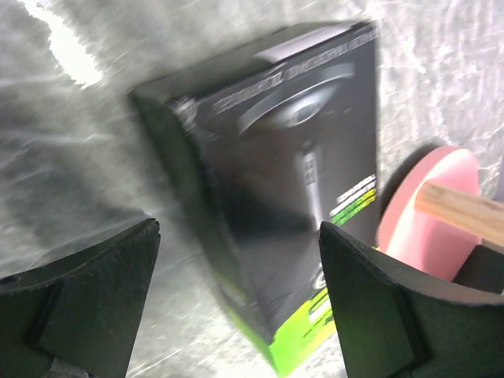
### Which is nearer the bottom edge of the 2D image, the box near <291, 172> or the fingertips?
the fingertips

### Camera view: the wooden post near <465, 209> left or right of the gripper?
right

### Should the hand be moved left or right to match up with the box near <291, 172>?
right

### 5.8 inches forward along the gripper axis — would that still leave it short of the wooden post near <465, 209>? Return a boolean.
false

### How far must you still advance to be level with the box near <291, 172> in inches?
roughly 0.3 inches

